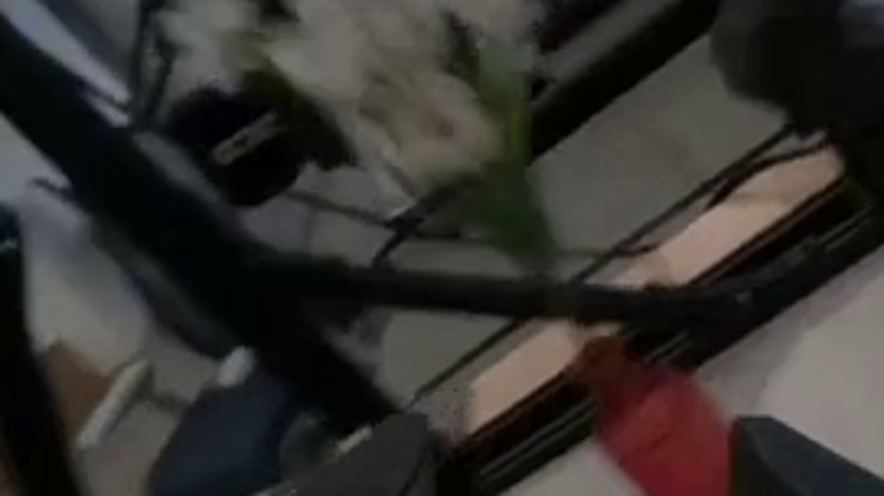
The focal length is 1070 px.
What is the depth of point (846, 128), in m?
0.622
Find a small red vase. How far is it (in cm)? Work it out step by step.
Pixel: (673, 458)
Opposite edges: (627, 478), (715, 404)
Apparent size = sqrt((715 - 627)**2 + (478 - 404)**2) = 115 px
Physical size ~ 5.6 cm
Distance = focal length * physical size / apparent size = 1070 * 5.6 / 115 = 52.1 cm
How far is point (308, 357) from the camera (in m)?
0.667
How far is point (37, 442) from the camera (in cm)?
74.3
